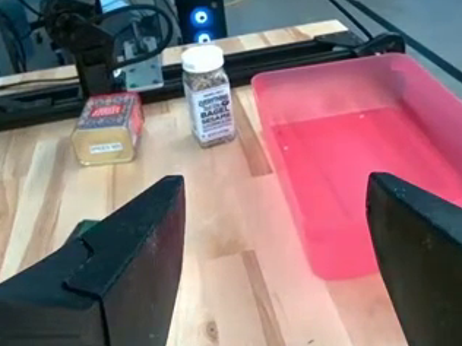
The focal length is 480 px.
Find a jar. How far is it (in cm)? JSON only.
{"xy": [208, 94], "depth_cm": 52.3}
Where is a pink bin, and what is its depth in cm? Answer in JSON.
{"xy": [361, 116], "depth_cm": 60.3}
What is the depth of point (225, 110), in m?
0.543
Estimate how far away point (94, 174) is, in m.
0.538
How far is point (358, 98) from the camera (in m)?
0.606
